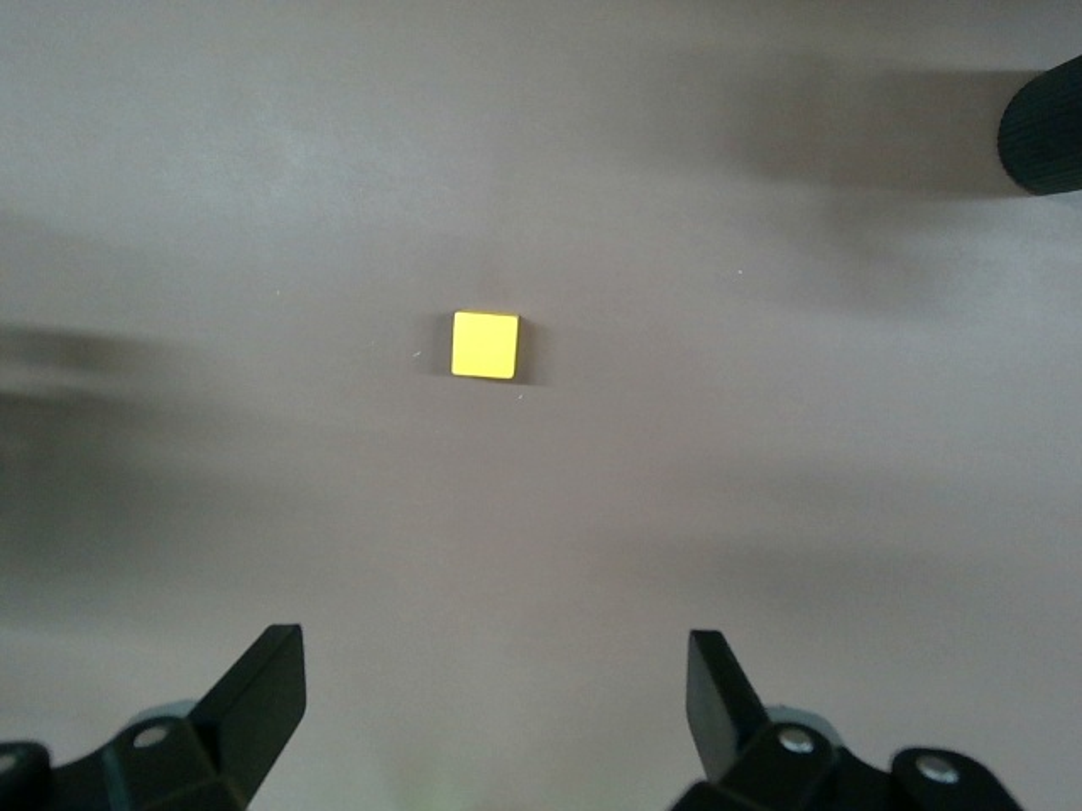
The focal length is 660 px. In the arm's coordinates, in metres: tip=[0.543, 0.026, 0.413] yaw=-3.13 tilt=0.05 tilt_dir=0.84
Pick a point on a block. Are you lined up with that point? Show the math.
Block: pixel (486, 337)
Spot straight below the gripper: (545, 403)
Offset right in the image ~ -0.045 m
Offset up in the image ~ 0.061 m
Image right, in the arm's axes = (cos(yaw), sin(yaw)) = (cos(-3.13), sin(-3.13)) = (-1.000, -0.012)
Image up, in the arm's axes = (-sin(yaw), cos(yaw)) = (0.012, -1.000)
Move = offset right * image right + offset up * image up = -0.045 * (-1.000, -0.012) + 0.061 * (0.012, -1.000) = (0.046, -0.060) m
Goal = tip + move = (0.543, 0.026) + (0.046, -0.060) = (0.589, -0.034) m
Length of the move = sqrt(0.046**2 + (-0.060)**2) = 0.076 m
Lined up (within 0.02 m)? 0.076 >= 0.02, so no
